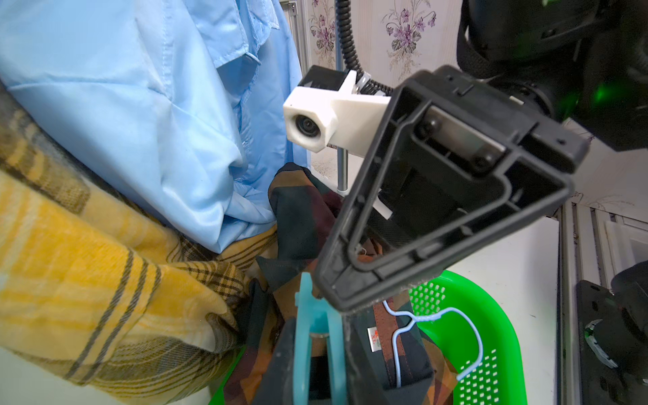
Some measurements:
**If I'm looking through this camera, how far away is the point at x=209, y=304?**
0.173 meters.

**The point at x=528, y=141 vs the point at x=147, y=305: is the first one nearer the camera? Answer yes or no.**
Yes.

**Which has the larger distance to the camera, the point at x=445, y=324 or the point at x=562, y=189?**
The point at x=445, y=324.

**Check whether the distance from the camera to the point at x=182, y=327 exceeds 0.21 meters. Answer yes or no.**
No.

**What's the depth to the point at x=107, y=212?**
0.128 meters.

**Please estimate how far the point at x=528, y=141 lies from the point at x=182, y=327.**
0.200 meters.

